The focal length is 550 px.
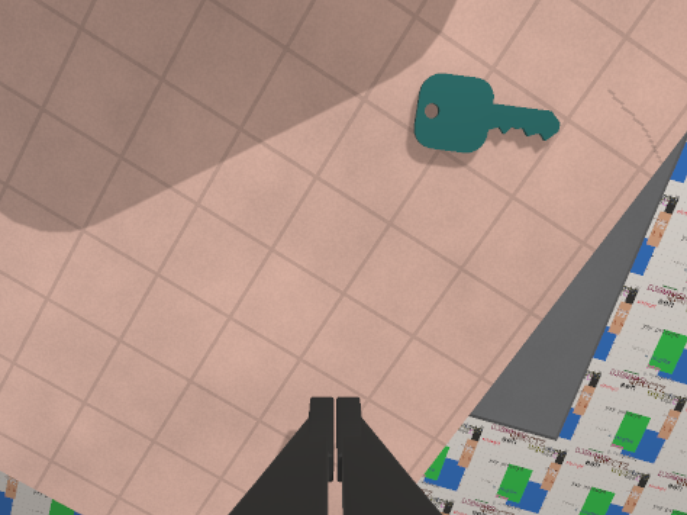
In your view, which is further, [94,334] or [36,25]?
[94,334]

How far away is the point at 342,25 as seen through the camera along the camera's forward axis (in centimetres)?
14.8

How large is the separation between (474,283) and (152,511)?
13.1cm

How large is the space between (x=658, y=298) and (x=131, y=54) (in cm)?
103.4

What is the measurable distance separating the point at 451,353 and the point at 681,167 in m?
0.94

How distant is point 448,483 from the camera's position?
106.6cm

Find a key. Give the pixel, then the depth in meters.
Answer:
[471,115], 0.150 meters

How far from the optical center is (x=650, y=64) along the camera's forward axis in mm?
149

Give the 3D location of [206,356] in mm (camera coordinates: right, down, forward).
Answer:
(-43, 31, 170)

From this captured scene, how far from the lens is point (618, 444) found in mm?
1041

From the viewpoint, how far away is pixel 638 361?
1.00 metres

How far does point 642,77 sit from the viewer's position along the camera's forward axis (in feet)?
0.49

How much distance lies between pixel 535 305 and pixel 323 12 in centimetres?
10.3

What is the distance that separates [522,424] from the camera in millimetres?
176

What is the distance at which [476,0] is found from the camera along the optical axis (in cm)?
14.6

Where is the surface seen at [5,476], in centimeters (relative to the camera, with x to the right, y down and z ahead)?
(-67.1, 43.4, 107.6)
